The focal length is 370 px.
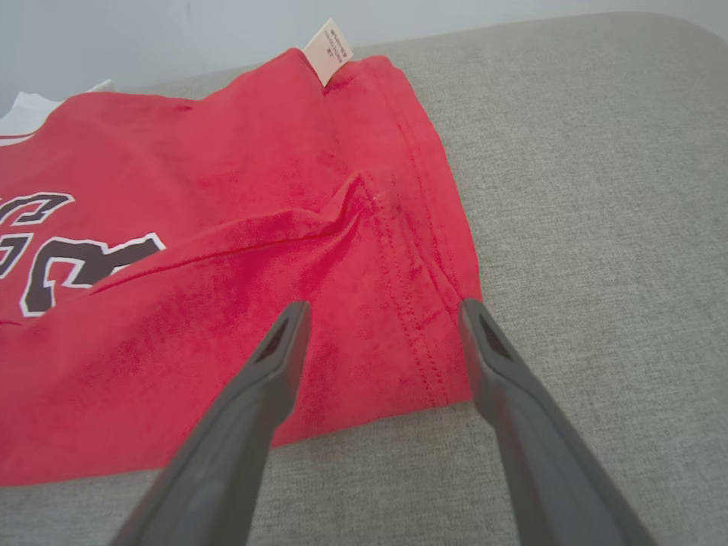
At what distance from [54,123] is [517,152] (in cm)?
28.4

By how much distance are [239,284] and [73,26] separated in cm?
46.8

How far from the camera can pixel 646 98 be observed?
21.6cm

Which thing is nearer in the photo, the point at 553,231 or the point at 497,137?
the point at 553,231

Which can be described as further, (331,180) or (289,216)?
(331,180)

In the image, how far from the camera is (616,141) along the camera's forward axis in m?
0.196

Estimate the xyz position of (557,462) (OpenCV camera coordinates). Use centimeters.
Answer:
(3.3, 3.2, 5.7)

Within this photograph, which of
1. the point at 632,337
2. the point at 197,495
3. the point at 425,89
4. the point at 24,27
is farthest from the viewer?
the point at 24,27

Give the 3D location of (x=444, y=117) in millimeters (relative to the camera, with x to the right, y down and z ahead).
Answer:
(49, -92, 223)

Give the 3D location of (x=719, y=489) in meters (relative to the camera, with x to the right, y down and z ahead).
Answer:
(0.121, 0.073, 0.105)

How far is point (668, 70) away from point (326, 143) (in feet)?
0.775

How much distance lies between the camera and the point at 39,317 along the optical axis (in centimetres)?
16.7

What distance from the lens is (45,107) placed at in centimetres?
32.9

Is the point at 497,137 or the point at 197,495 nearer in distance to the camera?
the point at 197,495

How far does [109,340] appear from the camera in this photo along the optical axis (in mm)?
151

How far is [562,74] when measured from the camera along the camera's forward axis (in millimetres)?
239

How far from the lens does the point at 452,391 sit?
13.2 cm

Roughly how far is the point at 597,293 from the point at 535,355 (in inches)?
1.61

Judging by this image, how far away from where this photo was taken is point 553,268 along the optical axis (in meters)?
0.156

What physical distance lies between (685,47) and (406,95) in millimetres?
223

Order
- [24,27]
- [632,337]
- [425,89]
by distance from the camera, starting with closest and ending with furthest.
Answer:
[632,337]
[425,89]
[24,27]

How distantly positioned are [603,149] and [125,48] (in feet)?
1.684

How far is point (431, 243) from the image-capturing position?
6.52 inches
